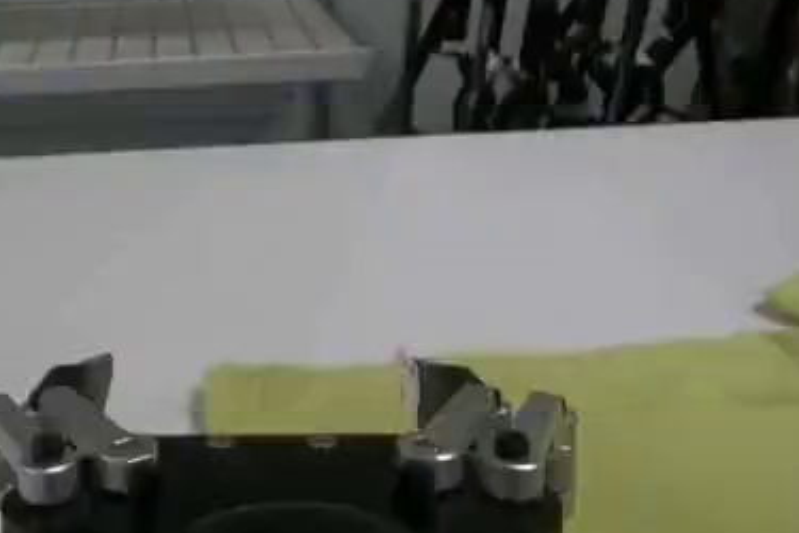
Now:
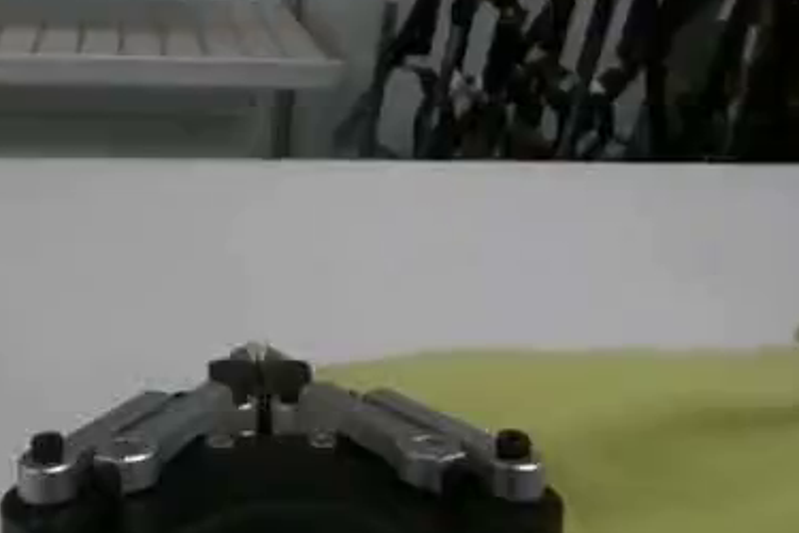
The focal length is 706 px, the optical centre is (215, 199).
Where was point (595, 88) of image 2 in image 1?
[641, 60]
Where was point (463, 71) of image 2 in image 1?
[500, 52]
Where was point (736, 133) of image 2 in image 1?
[797, 96]
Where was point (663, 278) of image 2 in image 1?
[701, 232]
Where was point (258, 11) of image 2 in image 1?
[289, 7]
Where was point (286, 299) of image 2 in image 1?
[311, 270]
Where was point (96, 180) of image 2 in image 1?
[126, 171]
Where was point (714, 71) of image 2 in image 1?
[771, 33]
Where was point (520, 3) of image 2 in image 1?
out of view
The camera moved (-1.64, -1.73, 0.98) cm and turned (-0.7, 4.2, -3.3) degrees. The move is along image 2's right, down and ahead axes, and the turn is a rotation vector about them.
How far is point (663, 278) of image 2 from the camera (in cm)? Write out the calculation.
Same point in image 1: (701, 232)
Lens distortion: small
Without the rotation = (701, 232) rotated by (0.7, -4.2, 3.3) degrees = (626, 247)
Shift in x = 626 - 663 = -37 px
Pixels from centre = 626 - 215 = 411 px
Depth = (focal length * move right - pixels from centre * move ahead) / shift = (706 * (-1.64) - 411 * 0.98) / (-37) = (-1157.84 - 402.78) / (-37) = -1560.62 / (-37) = 42.2 cm
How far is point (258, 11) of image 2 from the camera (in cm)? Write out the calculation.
Same point in image 1: (289, 7)
Lens distortion: small
Without the rotation = (289, 7) rotated by (0.7, -4.2, 3.3) degrees = (248, 2)
Shift in x = 248 - 258 = -10 px
Pixels from centre = 248 - 215 = 33 px
Depth = (focal length * move right - pixels from centre * move ahead) / shift = (706 * (-1.64) - 33 * 0.98) / (-10) = (-1157.84 - 32.34) / (-10) = -1190.18 / (-10) = 119.0 cm
